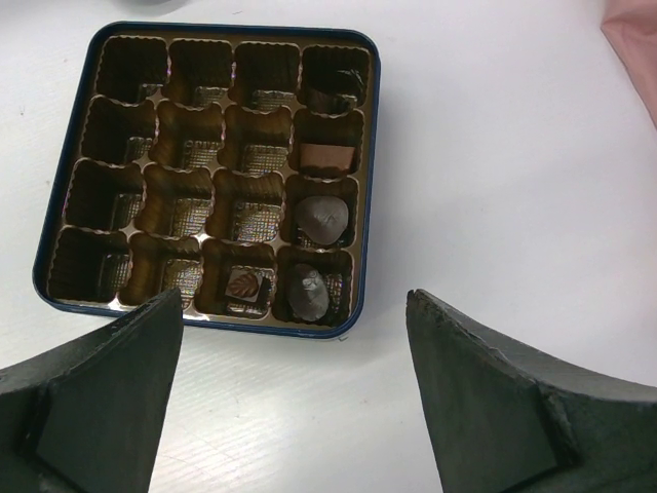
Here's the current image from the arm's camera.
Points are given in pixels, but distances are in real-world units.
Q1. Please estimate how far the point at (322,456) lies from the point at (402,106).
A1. About 0.239 meters.

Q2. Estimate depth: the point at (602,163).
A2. About 0.310 meters.

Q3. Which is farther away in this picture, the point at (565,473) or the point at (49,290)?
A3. The point at (49,290).

